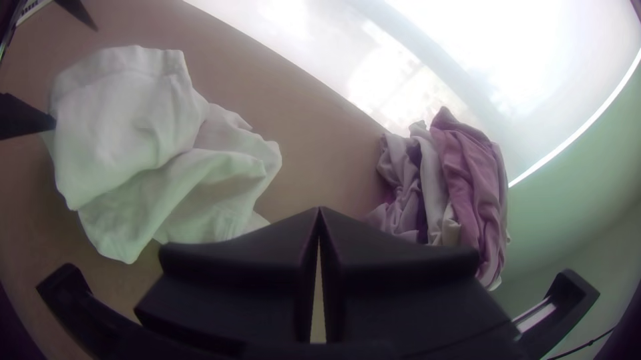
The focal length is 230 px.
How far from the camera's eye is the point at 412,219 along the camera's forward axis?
0.882ft

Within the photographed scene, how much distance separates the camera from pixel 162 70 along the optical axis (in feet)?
0.474

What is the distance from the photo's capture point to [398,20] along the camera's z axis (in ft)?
1.458

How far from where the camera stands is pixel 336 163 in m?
0.347

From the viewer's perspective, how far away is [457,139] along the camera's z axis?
315 mm

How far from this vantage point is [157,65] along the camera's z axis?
0.143 metres

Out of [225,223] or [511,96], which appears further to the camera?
[511,96]

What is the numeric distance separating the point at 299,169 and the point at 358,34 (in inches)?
14.79

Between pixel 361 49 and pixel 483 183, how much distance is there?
414 millimetres

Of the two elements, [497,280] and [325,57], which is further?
[325,57]

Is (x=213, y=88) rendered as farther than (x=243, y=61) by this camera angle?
No

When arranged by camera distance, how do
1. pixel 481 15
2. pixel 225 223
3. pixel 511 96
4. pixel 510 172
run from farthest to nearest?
pixel 510 172 > pixel 511 96 > pixel 481 15 > pixel 225 223

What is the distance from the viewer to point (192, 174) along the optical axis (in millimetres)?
138

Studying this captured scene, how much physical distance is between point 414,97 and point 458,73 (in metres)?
0.134

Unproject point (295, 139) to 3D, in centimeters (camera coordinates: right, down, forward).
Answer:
(-3.8, -1.9, 33.2)

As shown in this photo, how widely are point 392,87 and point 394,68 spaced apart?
0.049m

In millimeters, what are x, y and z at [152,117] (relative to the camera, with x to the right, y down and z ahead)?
(-118, -25, 128)

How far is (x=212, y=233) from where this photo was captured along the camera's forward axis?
13.9 centimetres

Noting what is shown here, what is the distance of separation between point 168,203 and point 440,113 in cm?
41.5

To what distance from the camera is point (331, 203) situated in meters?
0.301

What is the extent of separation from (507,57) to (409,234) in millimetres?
497

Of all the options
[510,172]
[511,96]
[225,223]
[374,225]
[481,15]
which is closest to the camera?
[225,223]

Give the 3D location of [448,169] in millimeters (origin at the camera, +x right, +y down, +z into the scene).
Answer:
(168, 21, 270)
